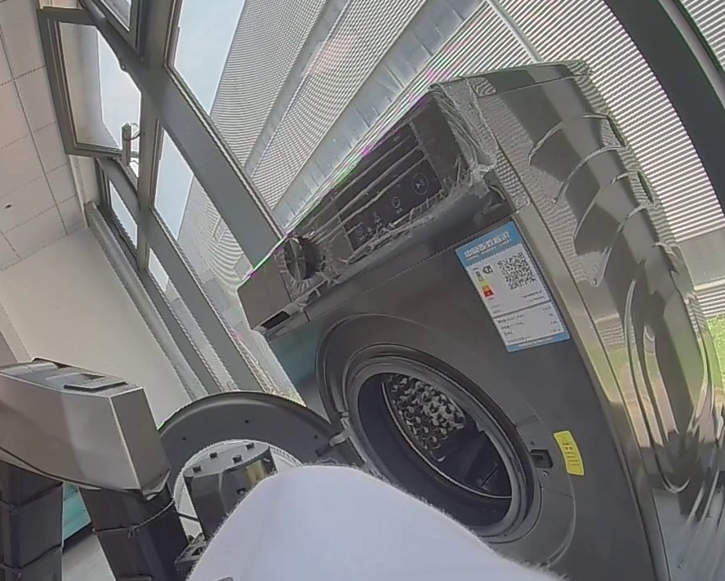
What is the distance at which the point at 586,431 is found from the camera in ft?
1.24

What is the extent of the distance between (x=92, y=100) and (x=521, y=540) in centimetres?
344.4

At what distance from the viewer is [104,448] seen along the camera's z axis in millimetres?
227

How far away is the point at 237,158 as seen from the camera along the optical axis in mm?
1765

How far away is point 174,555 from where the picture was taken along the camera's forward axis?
0.744ft

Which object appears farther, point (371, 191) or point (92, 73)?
point (92, 73)

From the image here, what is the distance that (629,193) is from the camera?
20.34 inches

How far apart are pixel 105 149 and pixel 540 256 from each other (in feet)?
11.50

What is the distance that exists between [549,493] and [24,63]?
10.749ft

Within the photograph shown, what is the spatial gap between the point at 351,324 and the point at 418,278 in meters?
0.16

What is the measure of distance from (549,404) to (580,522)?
0.531ft

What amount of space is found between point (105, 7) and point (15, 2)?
0.65 m

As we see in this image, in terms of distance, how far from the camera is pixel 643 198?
21.49 inches

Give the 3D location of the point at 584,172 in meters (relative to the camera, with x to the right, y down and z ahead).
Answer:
(0.243, -0.130, 0.449)

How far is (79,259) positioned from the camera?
394.2cm

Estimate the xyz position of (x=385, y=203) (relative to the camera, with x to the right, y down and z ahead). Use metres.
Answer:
(0.024, -0.086, 0.431)

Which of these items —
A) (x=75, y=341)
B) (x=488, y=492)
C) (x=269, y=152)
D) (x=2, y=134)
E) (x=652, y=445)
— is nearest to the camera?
(x=652, y=445)

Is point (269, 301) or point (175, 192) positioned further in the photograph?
point (175, 192)

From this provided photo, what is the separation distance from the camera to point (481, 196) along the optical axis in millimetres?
358

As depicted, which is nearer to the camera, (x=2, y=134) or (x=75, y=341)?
(x=2, y=134)

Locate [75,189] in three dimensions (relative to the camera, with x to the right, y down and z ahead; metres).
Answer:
(-2.795, -1.108, 3.603)

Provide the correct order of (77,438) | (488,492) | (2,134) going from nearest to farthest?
(77,438) → (488,492) → (2,134)

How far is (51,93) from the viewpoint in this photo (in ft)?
7.89
